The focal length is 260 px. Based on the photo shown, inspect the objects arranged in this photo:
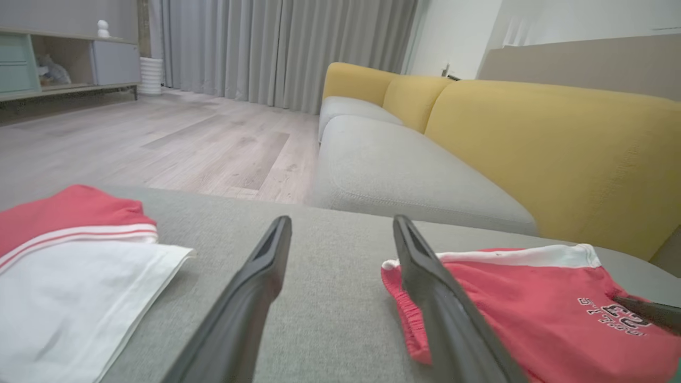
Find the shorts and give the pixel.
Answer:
(532,314)

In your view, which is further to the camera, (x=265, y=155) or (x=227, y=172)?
(x=265, y=155)

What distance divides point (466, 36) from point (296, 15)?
2.129m

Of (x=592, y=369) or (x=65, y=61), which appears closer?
(x=592, y=369)

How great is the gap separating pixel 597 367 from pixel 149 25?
3.694 metres

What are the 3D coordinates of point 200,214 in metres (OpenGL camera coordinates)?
(-0.176, -0.014, -0.324)

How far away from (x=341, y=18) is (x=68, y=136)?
9.741 feet

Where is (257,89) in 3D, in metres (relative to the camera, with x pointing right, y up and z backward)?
(-1.087, 1.495, -3.376)

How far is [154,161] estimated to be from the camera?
130.6 centimetres

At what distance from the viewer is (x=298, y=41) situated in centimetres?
318.1

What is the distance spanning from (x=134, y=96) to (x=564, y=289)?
10.602 feet

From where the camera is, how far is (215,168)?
136.6cm

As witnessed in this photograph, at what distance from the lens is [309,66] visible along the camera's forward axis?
10.858 feet

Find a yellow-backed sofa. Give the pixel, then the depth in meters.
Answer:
[532,149], 0.780 meters

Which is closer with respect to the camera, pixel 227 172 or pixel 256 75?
pixel 227 172

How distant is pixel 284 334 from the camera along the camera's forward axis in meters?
0.194

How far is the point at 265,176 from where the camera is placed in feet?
4.532

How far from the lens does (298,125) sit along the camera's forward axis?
2682 mm

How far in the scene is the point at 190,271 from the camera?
0.761 feet
